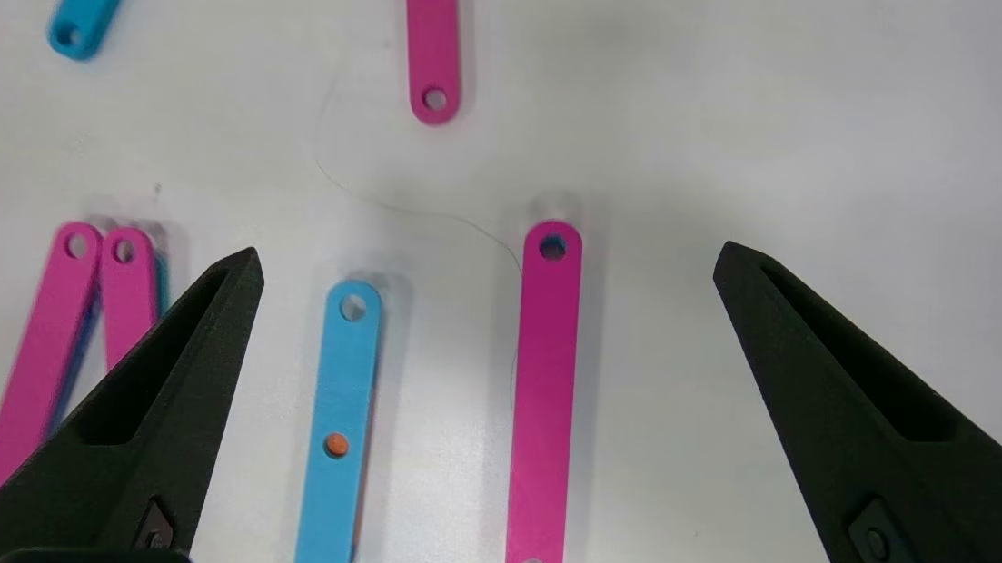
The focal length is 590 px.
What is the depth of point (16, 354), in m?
0.225
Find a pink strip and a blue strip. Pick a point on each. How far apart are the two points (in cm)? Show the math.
Pink strip: at (550, 289), depth ≈ 20.0 cm
Blue strip: at (348, 361), depth ≈ 20.9 cm
Gap across the image ≈ 7.4 cm
Depth gap = 20.9 − 20.0 = 0.9 cm
Total distance = √(gap across the image² + depth gap²) = √(7.4² + 0.9²) = 7.5 cm
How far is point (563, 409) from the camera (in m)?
0.200
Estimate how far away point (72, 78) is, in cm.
23.5
